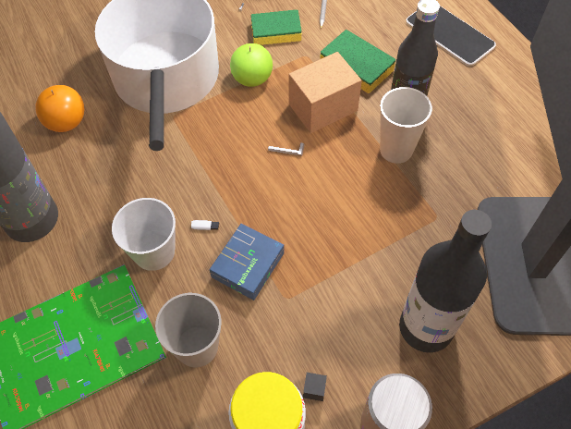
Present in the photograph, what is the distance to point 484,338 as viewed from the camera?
0.95 metres

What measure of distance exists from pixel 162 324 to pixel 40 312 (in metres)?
0.21

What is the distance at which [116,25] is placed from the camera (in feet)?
3.83

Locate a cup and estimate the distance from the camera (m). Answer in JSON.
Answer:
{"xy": [189, 328], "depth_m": 0.951}

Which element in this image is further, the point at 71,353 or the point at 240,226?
the point at 240,226

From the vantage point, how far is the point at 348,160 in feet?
3.60

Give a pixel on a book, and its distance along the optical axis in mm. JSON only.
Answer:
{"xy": [67, 349], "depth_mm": 932}

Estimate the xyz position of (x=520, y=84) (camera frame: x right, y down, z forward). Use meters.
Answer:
(0.406, -0.225, 1.172)

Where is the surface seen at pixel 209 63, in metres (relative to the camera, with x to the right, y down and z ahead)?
(-0.129, -0.256, 1.122)

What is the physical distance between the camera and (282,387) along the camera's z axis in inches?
30.46

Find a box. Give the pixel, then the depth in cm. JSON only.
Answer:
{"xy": [324, 91], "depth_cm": 106.7}

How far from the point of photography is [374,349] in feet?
3.08

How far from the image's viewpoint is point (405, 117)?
1.08 meters

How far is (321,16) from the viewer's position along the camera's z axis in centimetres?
125.0

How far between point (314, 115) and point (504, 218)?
0.34 metres

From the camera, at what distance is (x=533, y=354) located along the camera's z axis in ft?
3.07

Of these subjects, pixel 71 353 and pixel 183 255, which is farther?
pixel 183 255

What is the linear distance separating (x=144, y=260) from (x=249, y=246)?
0.15 meters

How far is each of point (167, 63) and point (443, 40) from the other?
502mm
